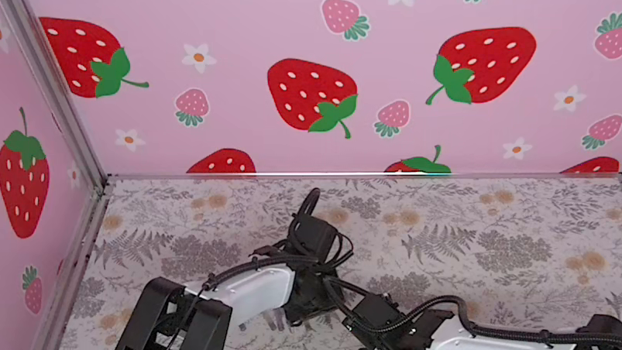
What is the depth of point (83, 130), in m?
1.16
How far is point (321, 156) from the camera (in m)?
1.24
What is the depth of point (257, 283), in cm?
66.6
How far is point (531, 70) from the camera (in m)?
1.08
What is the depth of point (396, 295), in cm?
105.2
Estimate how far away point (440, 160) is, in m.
1.24
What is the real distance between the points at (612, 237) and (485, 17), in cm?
50.8
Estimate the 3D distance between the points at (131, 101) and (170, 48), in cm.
14.6
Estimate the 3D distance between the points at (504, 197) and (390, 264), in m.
0.31
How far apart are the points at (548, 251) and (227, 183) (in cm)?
68.4
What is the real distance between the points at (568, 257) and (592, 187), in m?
0.21
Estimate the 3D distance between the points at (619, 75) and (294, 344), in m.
0.80
